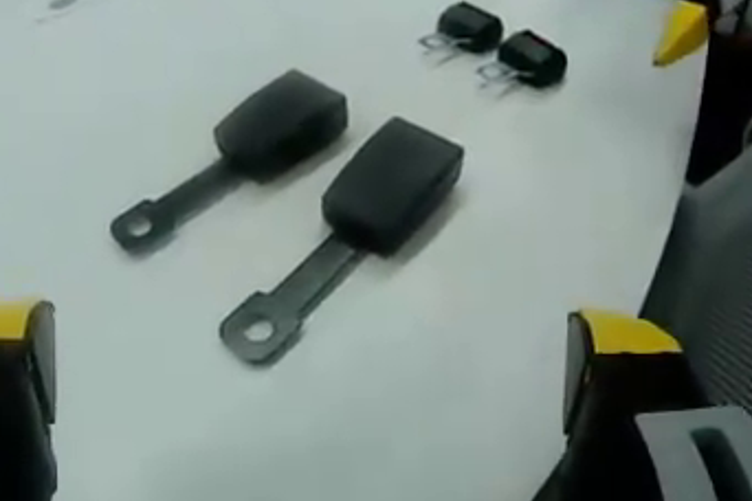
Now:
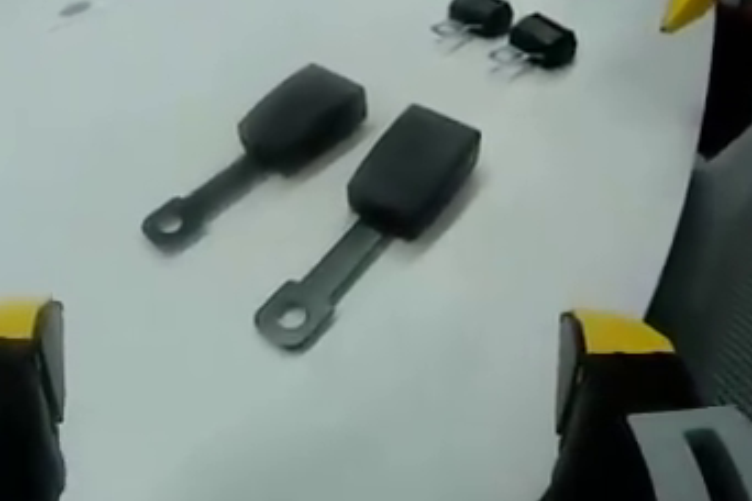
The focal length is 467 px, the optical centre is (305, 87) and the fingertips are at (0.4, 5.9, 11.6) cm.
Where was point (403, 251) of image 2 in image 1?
[377, 267]
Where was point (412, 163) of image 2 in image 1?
[391, 178]
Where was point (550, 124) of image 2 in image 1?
[536, 144]
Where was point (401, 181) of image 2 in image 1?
[378, 195]
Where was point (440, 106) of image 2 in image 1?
[423, 120]
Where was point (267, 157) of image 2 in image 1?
[242, 163]
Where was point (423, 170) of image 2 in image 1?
[401, 185]
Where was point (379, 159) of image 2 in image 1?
[356, 171]
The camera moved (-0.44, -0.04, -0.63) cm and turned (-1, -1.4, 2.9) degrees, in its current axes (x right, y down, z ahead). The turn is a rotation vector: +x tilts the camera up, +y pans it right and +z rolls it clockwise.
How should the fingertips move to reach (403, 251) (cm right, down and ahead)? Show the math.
In image 1: (377, 267)
Lens distortion: small
Corrected for the turn = (377, 267) rotated by (1, 1.4, -2.9) degrees = (397, 254)
Shift in x = 397 - 403 = -6 px, too small to triangulate
Depth ≈ 22.5 cm
Right of the camera ≈ 5.0 cm
Down from the camera ≈ 8.4 cm
Offset = (right, down, depth) - fingertips = (5.0, 8.4, 22.5) - (0.4, 5.9, 11.6) = (4.6, 2.5, 10.9) cm
Between the fingers? no
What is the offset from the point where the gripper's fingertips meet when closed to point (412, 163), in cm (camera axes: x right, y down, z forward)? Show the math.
In image 1: (391, 178)
Lens distortion: small
Corrected for the turn = (391, 178) rotated by (1, 1.4, -2.9) degrees = (407, 165)
Shift in x = 407 - 412 = -5 px, too small to triangulate
Depth ≈ 23.9 cm
Right of the camera ≈ 5.7 cm
Down from the camera ≈ 4.0 cm
Offset = (right, down, depth) - fingertips = (5.7, 4.0, 23.9) - (0.4, 5.9, 11.6) = (5.3, -1.9, 12.3) cm
Between the fingers? no
